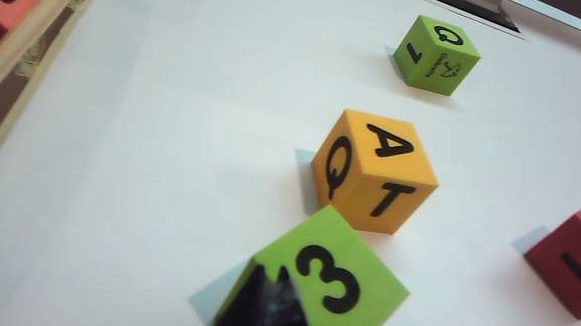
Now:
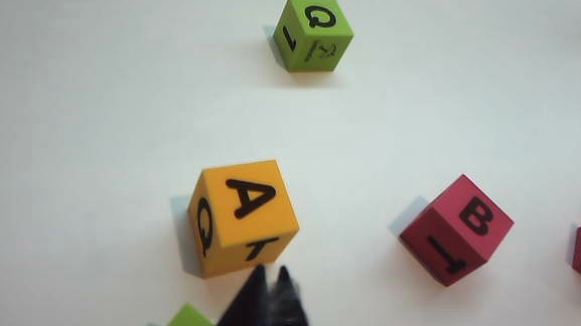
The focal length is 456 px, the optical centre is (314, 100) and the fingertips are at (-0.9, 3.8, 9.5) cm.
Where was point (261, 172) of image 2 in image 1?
[399, 128]
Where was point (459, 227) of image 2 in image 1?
out of view
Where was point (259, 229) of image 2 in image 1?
[398, 172]
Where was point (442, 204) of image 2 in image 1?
out of view
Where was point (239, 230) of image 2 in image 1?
[379, 166]
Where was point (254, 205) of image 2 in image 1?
[393, 151]
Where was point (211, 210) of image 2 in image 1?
[353, 143]
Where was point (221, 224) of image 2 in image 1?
[362, 155]
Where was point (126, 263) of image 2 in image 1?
[251, 187]
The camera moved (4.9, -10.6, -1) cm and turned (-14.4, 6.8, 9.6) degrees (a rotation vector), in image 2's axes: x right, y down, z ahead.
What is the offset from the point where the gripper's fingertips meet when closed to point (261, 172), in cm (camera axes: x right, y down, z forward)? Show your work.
Match in image 1: (399, 128)
Lens distortion: small
With the camera's turn undone = (399, 128) rotated by (14.4, -6.8, -9.6) degrees = (339, 3)
Disparity in y = 3 - 172 = -169 px
Pixels from centre = 3 - 100 = -97 px
Depth = (focal length × move down - pixels from centre × move ahead) / disparity = (456 × (-10.6) - (-97) × (-1)) / (-169) = (-4833.6 - 97) / (-169) = -4930.6 / (-169) = 29.2 cm
Right of the camera = (x - centre x) × depth / focal length = (261 - 314) × 29.2 / 456 = -3.4 cm
Down from the camera = (y - centre y) × depth / focal length = (172 - 100) × 29.2 / 456 = 4.6 cm
From the fingertips = (right, down, depth) - fingertips = (-3.4, 4.6, 29.2) - (-0.9, 3.8, 9.5) = (-2.5, 0.8, 19.7) cm
Between the fingers? no
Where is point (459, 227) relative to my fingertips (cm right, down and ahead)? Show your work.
Match in image 1: out of view, so can't triangulate
Depth by eye ≈ 32.2 cm
Right of the camera = (x - centre x) × depth / focal length = (459 - 314) × 32.2 / 456 = 10.2 cm
Down from the camera = (y - centre y) × depth / focal length = (227 - 100) × 32.2 / 456 = 9.0 cm
From the fingertips = (right, down, depth) - fingertips = (10.2, 9.0, 32.2) - (-0.9, 3.8, 9.5) = (11.1, 5.2, 22.7) cm
Between the fingers? no
